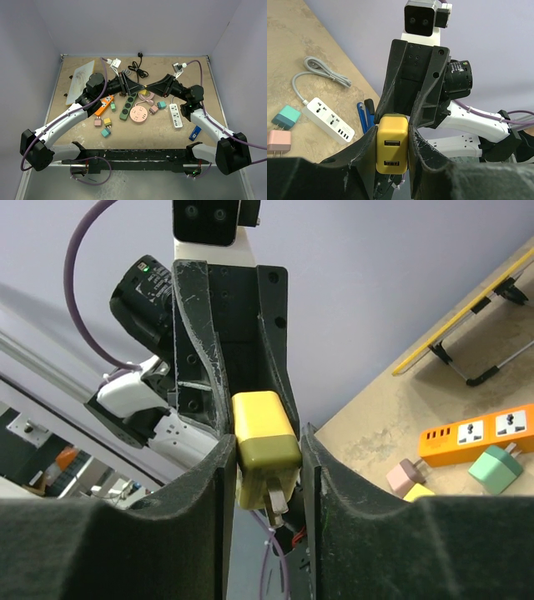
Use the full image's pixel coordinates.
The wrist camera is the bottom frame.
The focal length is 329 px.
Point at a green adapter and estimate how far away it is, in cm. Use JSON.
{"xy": [497, 470], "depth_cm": 37.8}
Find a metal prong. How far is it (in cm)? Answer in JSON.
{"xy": [275, 504], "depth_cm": 13.8}
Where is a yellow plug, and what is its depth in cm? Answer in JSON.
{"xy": [265, 459], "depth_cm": 13.1}
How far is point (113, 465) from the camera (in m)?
1.109
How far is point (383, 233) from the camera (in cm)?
68.0
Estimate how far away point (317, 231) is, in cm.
67.9
